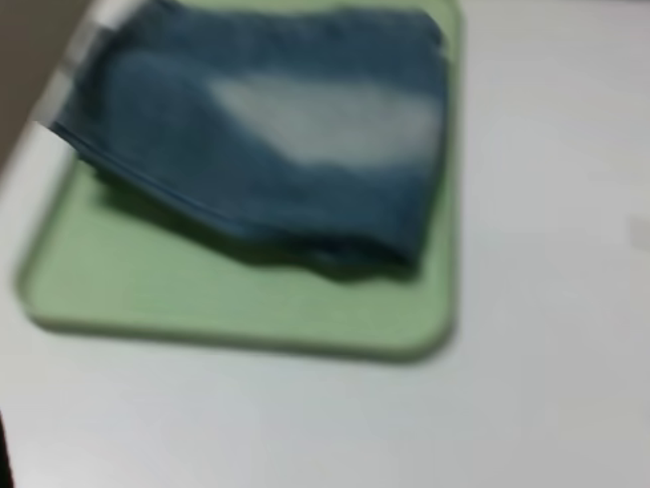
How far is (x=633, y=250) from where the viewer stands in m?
0.52

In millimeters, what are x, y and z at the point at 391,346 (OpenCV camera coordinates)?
(38, 58, 461)

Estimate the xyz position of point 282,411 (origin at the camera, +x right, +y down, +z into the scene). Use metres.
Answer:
(-0.023, 0.091, 0.440)

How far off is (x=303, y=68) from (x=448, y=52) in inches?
4.76

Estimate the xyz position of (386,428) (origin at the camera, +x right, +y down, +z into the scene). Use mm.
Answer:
(33, 99, 435)

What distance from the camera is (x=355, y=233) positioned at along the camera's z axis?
0.48 metres

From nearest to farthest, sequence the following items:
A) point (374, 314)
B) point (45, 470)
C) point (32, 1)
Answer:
1. point (45, 470)
2. point (374, 314)
3. point (32, 1)

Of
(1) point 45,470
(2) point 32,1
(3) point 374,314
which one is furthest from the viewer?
(2) point 32,1

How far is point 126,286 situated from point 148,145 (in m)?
0.09

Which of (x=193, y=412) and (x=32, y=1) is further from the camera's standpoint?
(x=32, y=1)

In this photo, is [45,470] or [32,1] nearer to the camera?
[45,470]

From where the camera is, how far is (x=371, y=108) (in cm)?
56.4

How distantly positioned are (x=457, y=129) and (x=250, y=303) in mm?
210

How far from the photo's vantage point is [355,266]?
49.8 cm

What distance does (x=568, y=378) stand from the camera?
1.500 feet

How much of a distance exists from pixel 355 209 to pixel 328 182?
0.097 ft

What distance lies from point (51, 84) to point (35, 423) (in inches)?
21.12

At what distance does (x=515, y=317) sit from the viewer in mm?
483

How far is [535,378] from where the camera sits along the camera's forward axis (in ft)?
1.50

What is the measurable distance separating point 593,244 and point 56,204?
1.134 feet

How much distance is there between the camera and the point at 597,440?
1.424 feet

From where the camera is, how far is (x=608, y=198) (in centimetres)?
54.4
